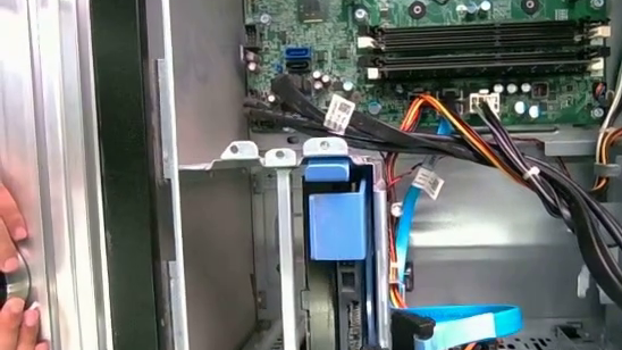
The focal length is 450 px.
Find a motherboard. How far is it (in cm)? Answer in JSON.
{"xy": [387, 7], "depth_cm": 30.5}
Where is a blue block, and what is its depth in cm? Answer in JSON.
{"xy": [336, 214], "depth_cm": 17.6}
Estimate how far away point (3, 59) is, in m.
0.346
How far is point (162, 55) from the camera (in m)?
0.165
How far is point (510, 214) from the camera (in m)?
0.327
